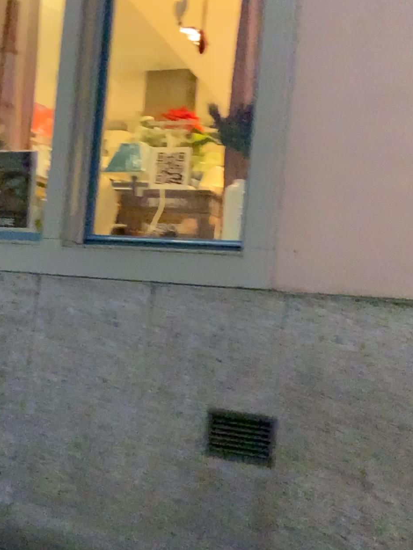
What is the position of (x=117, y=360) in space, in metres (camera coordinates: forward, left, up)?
(3.17, 0.41, -0.39)

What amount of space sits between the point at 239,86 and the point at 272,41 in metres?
0.72

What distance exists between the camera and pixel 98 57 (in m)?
3.56

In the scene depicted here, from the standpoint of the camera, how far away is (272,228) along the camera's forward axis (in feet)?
9.87

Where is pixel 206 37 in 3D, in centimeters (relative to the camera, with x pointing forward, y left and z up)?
(383, 0, 129)

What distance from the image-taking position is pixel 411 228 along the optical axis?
9.29ft

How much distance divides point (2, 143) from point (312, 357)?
93.0 inches

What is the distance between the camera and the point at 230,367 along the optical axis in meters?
2.99

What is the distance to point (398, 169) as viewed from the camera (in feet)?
9.41

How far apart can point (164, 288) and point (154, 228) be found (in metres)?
0.60

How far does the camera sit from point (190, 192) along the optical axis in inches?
166

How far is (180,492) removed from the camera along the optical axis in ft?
9.82

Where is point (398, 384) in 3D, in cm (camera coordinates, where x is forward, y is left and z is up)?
(276, -75, -43)

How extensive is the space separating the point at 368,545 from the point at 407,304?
0.95m

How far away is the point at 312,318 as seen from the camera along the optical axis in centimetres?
290

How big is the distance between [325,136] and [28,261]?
5.01ft

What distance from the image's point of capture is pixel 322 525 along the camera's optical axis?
278 centimetres

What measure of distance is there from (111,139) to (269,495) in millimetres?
2277
